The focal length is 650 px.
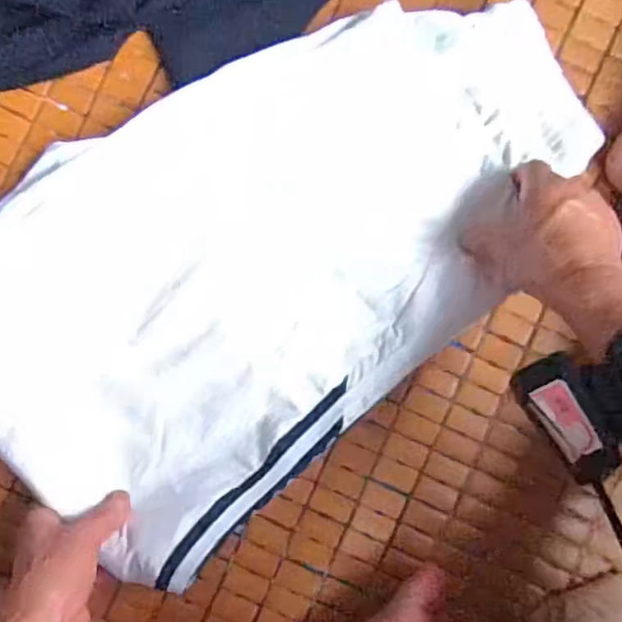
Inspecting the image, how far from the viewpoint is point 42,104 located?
0.515 metres

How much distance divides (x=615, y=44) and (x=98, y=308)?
0.462 m

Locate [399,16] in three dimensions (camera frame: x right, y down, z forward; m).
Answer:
(0.060, -0.208, 0.513)

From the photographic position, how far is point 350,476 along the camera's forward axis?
0.491m

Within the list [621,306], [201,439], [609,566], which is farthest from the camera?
[609,566]

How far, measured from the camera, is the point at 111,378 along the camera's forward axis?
457 mm

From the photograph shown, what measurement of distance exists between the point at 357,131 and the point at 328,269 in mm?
109

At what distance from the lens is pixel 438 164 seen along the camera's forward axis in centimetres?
51.2

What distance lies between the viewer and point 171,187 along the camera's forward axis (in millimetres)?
481

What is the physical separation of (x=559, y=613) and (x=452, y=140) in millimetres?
365

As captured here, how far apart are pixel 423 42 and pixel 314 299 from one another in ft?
0.675

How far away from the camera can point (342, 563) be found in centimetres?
47.7

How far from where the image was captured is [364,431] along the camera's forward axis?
49.8 centimetres

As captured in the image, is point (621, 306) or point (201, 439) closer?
point (621, 306)

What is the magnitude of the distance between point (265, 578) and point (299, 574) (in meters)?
0.027

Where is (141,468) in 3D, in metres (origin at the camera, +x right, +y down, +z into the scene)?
(-0.123, 0.114, 0.444)

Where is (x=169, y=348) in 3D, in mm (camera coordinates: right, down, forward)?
(-105, 30, 467)

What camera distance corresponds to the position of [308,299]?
481 mm

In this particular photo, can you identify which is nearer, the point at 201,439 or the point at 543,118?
the point at 201,439

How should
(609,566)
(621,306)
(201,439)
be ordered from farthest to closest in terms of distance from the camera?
(609,566) → (201,439) → (621,306)

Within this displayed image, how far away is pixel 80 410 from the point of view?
1.464ft

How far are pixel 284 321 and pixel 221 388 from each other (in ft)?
0.218
